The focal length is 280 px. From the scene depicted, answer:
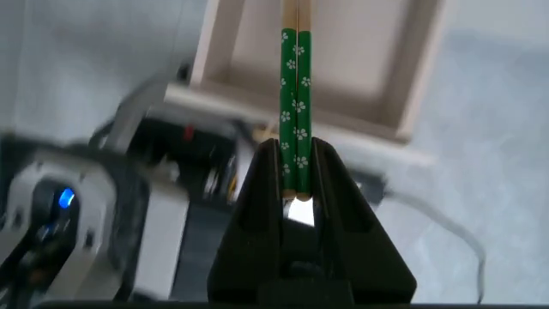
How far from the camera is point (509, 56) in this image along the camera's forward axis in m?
0.86

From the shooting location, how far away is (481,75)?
878 millimetres

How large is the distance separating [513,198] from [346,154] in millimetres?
563

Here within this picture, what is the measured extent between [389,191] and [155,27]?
38.36 inches

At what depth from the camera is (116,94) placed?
102.4cm

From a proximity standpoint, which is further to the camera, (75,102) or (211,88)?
(75,102)

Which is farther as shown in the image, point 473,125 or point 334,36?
point 473,125

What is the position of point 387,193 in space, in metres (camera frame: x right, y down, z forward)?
(0.384, 0.125, 0.947)

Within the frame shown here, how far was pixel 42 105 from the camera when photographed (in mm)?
1075

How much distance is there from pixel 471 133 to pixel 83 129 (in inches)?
54.33

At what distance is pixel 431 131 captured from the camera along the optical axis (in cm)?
91.6

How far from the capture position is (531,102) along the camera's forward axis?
875 millimetres

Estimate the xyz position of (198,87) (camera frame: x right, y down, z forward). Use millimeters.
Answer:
(-121, -111, 455)

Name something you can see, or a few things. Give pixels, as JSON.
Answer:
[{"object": "chopsticks", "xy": [297, 102]}]

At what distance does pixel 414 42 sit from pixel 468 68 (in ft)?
1.81

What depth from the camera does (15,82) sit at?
41.66 inches

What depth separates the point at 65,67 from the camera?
103.1 centimetres
